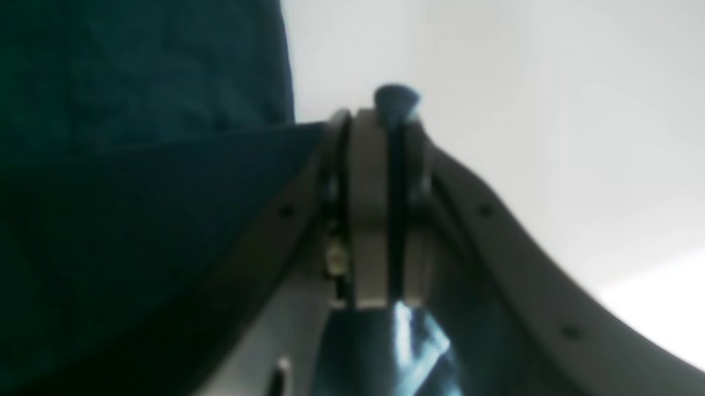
Prompt: Tell me the distance from the camera to the spot at (x=476, y=273). Tell me briefly.
Response: 72 mm.

Prompt: The spot at (x=335, y=150) is less than 130 mm from camera, true? Yes or no?
Response: yes

Prompt: Which one's nearer, the spot at (x=641, y=69) or the spot at (x=189, y=318)? Tell me briefly.
Response: The spot at (x=189, y=318) is closest.

Prompt: I need the depth offset of the spot at (x=556, y=112) relative to the spot at (x=475, y=327), please. Tell me briefly.
Response: 101 mm more distance.

Prompt: What distance is the spot at (x=428, y=19) from the camera at? Tell me briefly.
Response: 190 mm, roughly.

Prompt: Length of the straight line joining the spot at (x=189, y=318) and the spot at (x=476, y=273)? Tell me briefly.
Response: Best guess: 41 mm.

Prompt: How far apart are the spot at (x=475, y=327) and the spot at (x=428, y=19) in real space, point to point? Tell me briefly.
Response: Around 150 mm, point to point.

